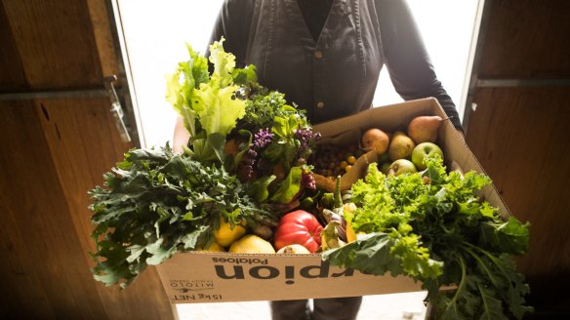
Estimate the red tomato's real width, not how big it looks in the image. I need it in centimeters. about 6.7 centimetres
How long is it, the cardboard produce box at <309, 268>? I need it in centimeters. about 48.7 centimetres
